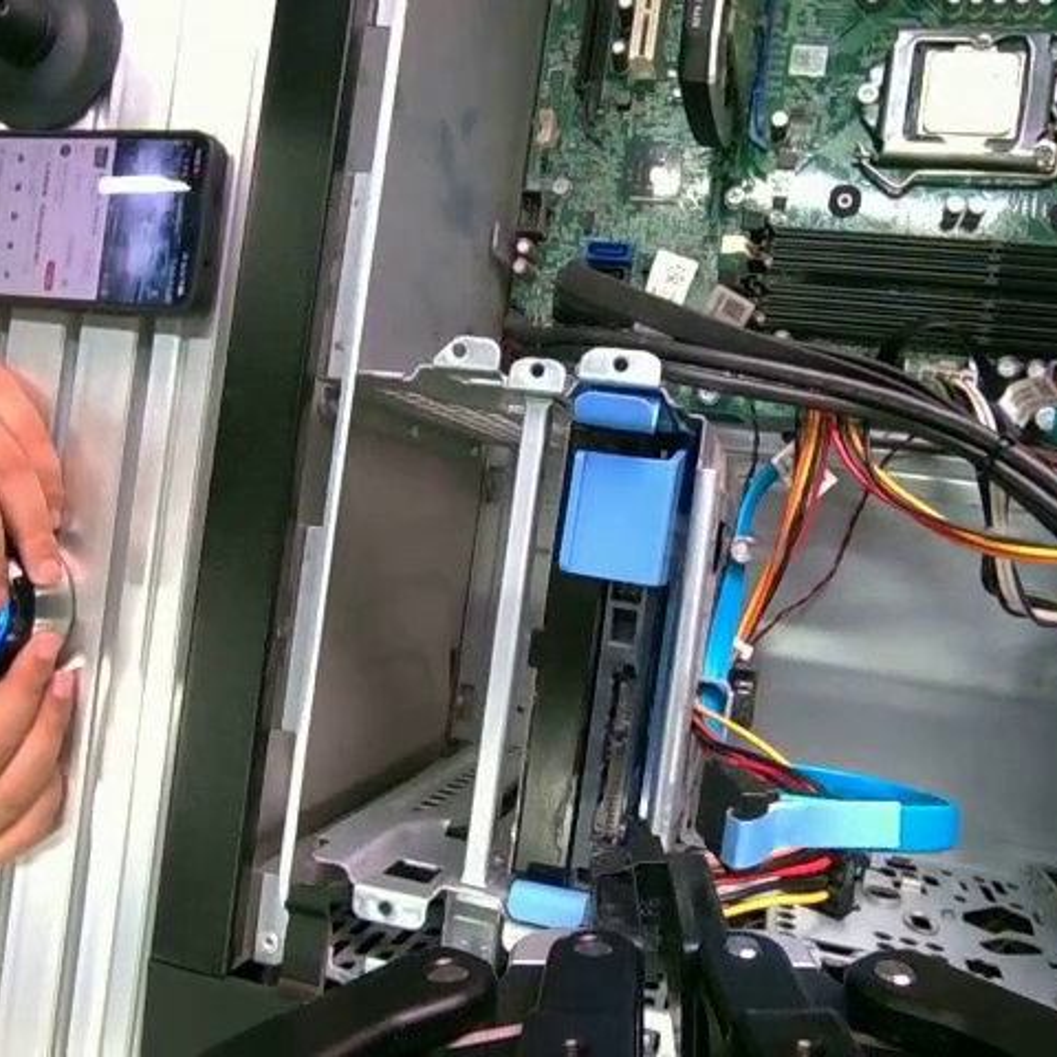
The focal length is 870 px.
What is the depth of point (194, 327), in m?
0.387
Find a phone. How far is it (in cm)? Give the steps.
Pixel: (58, 216)
Opposite edges: (66, 131), (66, 307)
Apparent span = 307 - 131 = 176 px
Physical span ≈ 8.0 cm
Depth = focal length × physical span / apparent span = 870 × 8.0 / 176 = 39.5 cm
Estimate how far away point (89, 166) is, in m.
0.386
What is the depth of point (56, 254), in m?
0.389
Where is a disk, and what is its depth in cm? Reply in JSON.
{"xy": [608, 663], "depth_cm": 18.7}
